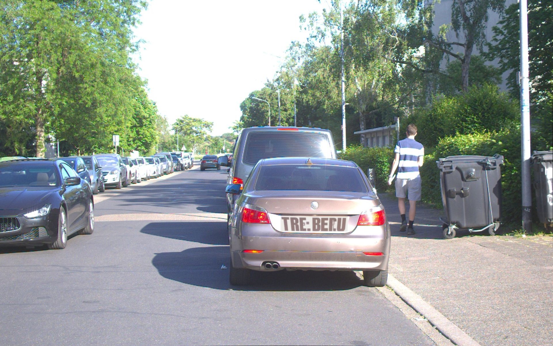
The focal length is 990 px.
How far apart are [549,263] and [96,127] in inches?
2733

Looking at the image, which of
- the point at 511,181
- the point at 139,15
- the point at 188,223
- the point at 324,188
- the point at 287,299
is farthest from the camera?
the point at 139,15

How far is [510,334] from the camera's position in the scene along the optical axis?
8.32m

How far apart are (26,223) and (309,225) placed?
665 centimetres

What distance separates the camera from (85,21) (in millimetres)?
72646

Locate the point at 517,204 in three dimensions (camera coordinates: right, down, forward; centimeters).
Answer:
(415, 59, 1688)

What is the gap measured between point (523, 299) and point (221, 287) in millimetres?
3336

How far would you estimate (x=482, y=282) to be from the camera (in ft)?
37.2

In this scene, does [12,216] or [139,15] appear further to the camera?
[139,15]

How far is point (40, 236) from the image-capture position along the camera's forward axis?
15675 millimetres

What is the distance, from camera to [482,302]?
9.90 meters

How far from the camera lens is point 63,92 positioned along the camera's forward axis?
235 ft

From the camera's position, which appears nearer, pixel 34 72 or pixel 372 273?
pixel 372 273

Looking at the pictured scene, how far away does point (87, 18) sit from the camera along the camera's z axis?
235 feet

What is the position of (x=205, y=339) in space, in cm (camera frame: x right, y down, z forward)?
(-57, 139, 811)

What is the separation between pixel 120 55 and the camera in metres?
69.8

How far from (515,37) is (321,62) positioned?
17324 mm

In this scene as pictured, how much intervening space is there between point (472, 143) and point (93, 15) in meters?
54.5

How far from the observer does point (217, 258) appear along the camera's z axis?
47.1 ft

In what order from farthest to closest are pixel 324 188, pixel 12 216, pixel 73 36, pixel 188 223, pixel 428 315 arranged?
pixel 73 36
pixel 188 223
pixel 12 216
pixel 324 188
pixel 428 315

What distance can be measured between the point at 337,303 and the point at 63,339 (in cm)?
306

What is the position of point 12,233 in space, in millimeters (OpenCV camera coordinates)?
(-4125, 996, 15531)

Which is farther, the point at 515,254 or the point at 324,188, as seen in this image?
the point at 515,254
